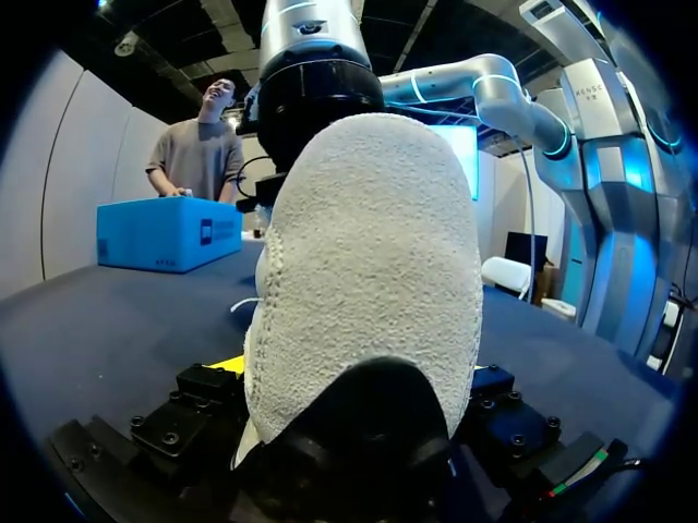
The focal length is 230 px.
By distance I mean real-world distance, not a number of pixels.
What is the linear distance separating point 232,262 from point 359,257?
0.51m

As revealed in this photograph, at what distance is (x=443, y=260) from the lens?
64mm

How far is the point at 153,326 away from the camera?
16.0 centimetres

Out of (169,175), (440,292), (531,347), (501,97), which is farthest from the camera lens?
(169,175)

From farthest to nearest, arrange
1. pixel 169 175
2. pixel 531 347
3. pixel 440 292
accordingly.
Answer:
pixel 169 175 → pixel 531 347 → pixel 440 292

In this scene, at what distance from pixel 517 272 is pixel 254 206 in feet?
4.17

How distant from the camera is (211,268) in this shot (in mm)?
414

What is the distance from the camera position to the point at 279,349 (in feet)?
0.20

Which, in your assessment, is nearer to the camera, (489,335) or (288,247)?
(288,247)

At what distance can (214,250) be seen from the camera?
479 millimetres

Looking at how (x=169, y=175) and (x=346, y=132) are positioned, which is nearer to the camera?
(x=346, y=132)

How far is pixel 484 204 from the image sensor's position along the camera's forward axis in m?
2.15

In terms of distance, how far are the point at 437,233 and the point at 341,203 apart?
0.101ft

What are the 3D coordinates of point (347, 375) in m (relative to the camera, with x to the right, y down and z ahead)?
(0.000, 0.028, 0.055)

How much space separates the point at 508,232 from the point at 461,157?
4.053 ft

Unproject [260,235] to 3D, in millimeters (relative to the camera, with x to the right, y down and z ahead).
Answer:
(-691, -247, 1733)

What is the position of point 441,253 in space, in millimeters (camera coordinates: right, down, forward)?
(28, -4, 64)

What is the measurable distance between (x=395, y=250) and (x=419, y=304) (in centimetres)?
1.7

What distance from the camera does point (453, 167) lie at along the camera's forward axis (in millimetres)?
72

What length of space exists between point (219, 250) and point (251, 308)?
0.35m

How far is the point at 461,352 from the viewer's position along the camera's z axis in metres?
0.06

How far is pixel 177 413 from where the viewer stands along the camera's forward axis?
0.05m

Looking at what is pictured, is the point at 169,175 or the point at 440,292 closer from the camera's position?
the point at 440,292
